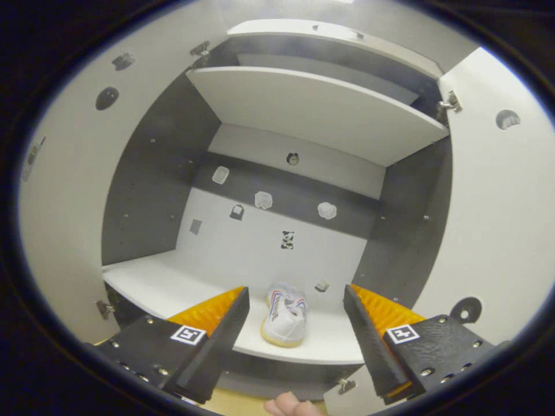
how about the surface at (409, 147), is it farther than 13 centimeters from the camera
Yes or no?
Yes.
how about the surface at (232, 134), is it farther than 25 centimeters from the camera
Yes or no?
Yes.
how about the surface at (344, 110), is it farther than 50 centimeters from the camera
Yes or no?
No.
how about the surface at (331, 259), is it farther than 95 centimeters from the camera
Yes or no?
No.
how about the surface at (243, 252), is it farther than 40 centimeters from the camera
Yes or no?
Yes.
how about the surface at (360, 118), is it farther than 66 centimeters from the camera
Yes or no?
No.
